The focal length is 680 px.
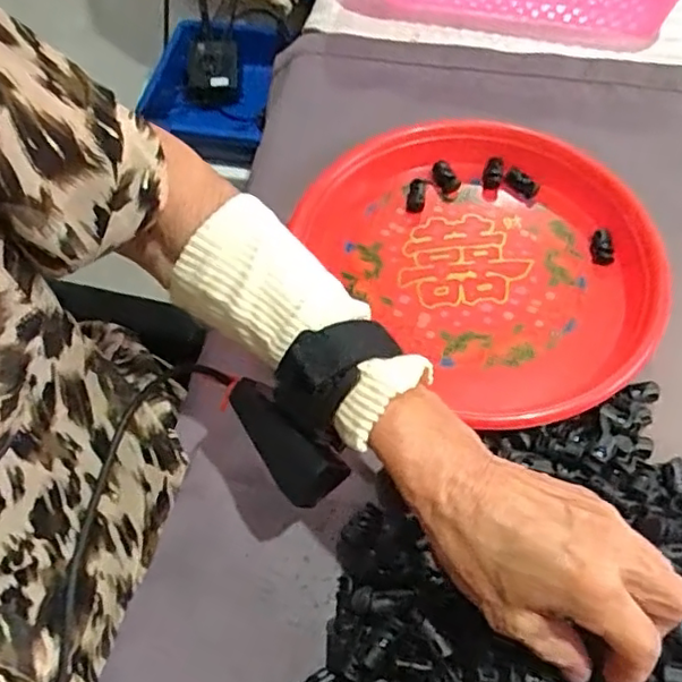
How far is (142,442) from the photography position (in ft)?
1.342

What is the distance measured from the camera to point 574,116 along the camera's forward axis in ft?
1.922

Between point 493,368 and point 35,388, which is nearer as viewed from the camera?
point 35,388

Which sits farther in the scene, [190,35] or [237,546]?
[190,35]

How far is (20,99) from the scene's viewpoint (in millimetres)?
267

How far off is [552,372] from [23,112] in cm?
36.3

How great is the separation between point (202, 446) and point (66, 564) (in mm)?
109

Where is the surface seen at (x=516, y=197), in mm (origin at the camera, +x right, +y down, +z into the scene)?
(137, -112, 531)

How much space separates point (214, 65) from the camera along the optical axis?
1017mm

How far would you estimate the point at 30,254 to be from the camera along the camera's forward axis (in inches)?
11.92

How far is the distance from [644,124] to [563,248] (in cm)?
17.0

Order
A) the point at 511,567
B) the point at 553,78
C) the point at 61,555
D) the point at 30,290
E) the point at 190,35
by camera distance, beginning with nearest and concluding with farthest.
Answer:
the point at 511,567 → the point at 30,290 → the point at 61,555 → the point at 553,78 → the point at 190,35

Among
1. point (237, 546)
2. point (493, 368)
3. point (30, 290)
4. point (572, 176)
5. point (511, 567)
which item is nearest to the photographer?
point (511, 567)

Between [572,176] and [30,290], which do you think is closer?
[30,290]

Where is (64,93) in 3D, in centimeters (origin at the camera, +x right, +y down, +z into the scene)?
(-11.7, -10.5, 28.7)

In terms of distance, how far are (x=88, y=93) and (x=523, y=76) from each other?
1.406ft

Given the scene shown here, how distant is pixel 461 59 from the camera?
0.615m

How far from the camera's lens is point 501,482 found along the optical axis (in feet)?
0.977

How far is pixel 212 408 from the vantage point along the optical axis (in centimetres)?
43.9

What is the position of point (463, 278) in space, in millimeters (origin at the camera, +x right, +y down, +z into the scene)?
(89, -45, 490)

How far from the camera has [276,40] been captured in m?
1.065

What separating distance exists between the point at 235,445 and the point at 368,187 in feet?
0.737

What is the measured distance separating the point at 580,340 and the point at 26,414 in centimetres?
35.6
